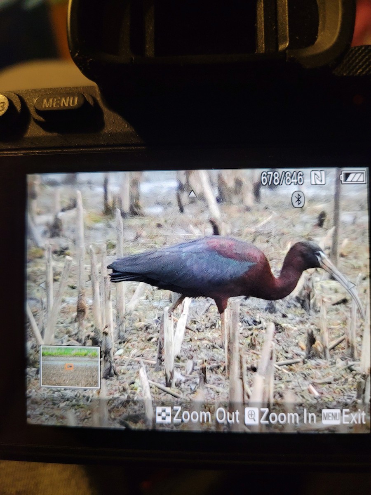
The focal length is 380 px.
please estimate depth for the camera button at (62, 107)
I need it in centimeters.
It's about 7.2 cm away.
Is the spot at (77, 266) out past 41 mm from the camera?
Yes
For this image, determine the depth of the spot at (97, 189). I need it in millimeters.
Roughly 73 mm.
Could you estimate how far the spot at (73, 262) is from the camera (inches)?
Close to 2.9 in.
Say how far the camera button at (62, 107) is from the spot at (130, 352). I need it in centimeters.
About 4.8 cm, straight-line.
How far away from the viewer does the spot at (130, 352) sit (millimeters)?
Approximately 72 mm.
